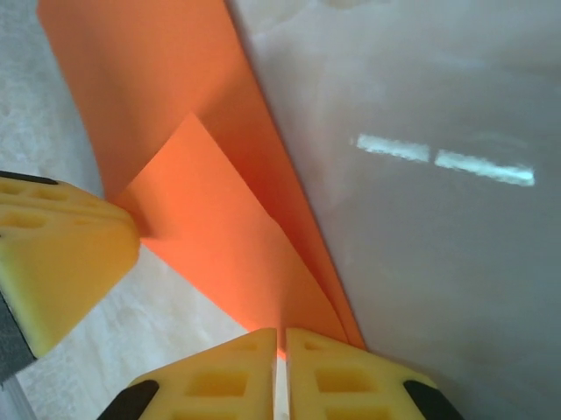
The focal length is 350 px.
How far do the fingertips need to slide left or right to match up with the orange paper at column 146, row 63 (centimeters)? Roughly is fine. Answer: Left: 4 cm
If the end effector travels 3 cm straight along where it's pointed, does it stop short of the orange paper at column 146, row 63? Answer: Yes
